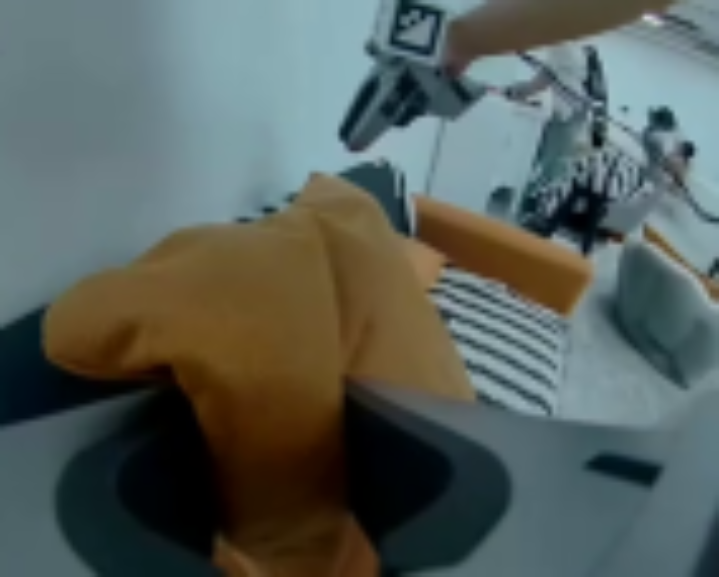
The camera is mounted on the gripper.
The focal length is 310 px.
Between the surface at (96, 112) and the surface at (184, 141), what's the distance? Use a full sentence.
The vector from the surface at (96, 112) to the surface at (184, 141) has a length of 5.1 inches.
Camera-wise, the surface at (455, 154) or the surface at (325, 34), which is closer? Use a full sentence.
When the surface at (455, 154) and the surface at (325, 34) are compared by distance to the camera, the closer is the surface at (325, 34).
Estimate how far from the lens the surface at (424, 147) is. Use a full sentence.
From where the picture was taken, the surface at (424, 147) is about 48.1 inches away.
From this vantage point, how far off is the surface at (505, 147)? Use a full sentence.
The photo places the surface at (505, 147) at a depth of 49.6 inches.
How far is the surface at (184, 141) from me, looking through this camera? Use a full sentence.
Seen from the camera, the surface at (184, 141) lies at a depth of 13.6 inches.
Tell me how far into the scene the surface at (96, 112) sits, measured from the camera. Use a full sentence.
Measured from the camera, the surface at (96, 112) is 8.8 inches away.
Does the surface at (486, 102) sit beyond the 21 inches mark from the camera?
yes
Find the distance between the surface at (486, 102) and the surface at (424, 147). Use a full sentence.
Taking depth into account, the surface at (486, 102) and the surface at (424, 147) are 13.4 inches apart.
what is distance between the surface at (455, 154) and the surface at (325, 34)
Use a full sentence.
Going straight from the surface at (455, 154) to the surface at (325, 34) covers 40.0 inches.
